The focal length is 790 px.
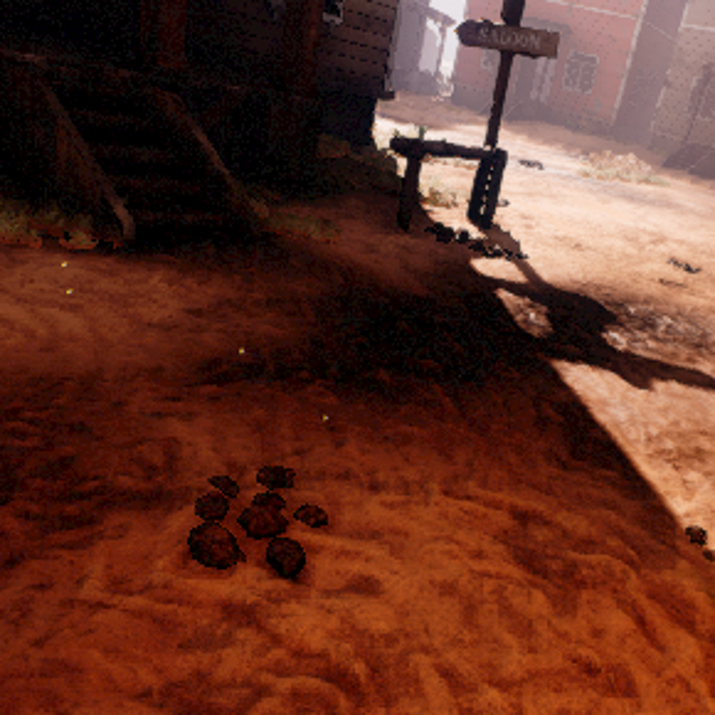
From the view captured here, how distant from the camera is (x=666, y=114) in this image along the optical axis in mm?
31765

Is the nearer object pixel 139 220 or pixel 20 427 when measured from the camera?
pixel 20 427

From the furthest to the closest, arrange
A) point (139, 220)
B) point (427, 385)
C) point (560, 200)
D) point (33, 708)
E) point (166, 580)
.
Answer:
point (560, 200) > point (139, 220) > point (427, 385) > point (166, 580) > point (33, 708)

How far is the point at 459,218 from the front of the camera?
9.95 meters

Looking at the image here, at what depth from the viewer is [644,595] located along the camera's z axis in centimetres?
283

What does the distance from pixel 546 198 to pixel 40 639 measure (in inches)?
480

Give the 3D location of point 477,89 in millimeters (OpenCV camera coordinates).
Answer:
(5667, -12026, 36728)

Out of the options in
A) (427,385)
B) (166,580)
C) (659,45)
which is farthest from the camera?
(659,45)

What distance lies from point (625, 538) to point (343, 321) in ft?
8.72

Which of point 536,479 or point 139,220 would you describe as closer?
point 536,479

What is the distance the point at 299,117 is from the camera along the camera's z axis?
30.3 feet

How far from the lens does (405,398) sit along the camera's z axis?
14.2 ft

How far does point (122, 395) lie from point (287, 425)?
2.46ft

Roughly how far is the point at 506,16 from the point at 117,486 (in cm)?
766

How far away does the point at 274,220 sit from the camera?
7258mm

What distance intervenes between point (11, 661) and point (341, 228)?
629 cm

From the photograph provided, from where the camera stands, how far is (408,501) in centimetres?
329

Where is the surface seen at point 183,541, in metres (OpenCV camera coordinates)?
(-0.58, 0.64, 2.81)

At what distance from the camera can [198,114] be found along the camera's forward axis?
27.9 feet

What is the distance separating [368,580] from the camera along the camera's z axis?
9.01 feet

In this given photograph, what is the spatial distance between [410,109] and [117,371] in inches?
947

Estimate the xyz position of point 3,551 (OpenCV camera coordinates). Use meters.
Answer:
(-1.09, 0.63, 2.67)

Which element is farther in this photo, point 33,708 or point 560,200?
point 560,200
